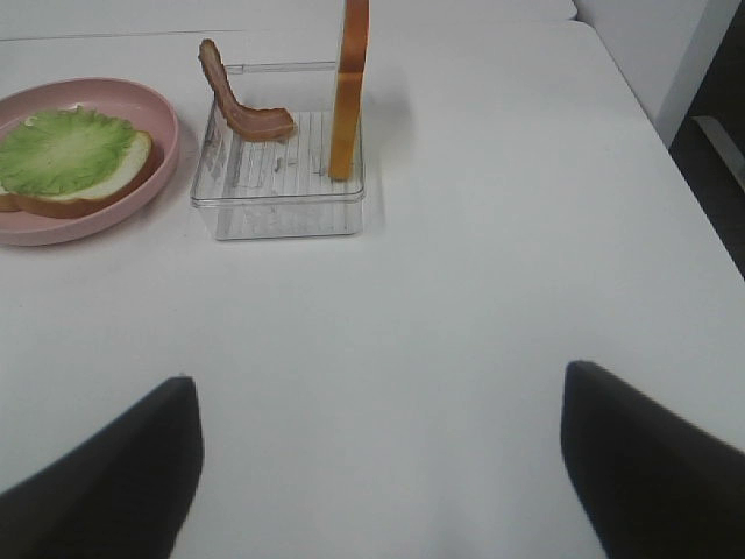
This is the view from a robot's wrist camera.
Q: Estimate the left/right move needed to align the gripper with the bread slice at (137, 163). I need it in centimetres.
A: left 19.2 cm
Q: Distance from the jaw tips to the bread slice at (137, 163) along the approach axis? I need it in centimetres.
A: 39.7 cm
